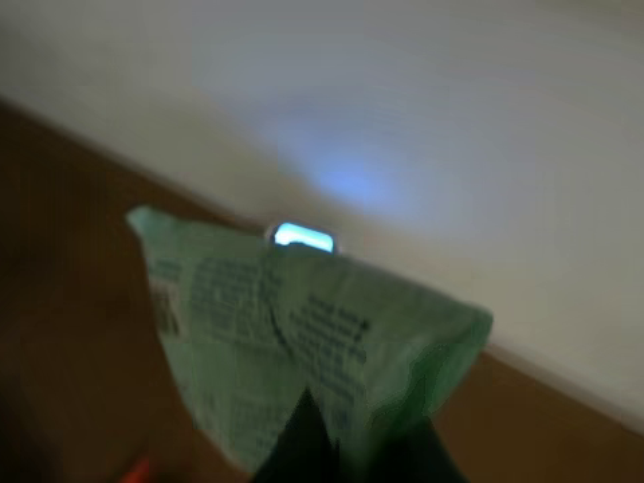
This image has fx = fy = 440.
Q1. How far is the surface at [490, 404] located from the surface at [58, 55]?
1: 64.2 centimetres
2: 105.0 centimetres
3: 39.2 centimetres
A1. 1

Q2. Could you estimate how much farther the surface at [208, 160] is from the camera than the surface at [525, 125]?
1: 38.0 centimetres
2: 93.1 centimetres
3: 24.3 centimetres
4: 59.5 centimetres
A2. 3

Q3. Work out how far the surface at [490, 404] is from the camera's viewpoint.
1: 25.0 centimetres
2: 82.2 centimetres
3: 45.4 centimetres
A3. 3

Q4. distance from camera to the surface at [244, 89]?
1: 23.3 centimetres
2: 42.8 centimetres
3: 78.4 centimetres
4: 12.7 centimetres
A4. 2

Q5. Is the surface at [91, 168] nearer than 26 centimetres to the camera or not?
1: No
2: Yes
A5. 1

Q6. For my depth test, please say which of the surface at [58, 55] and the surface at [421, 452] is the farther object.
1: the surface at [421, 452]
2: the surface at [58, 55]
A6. 2

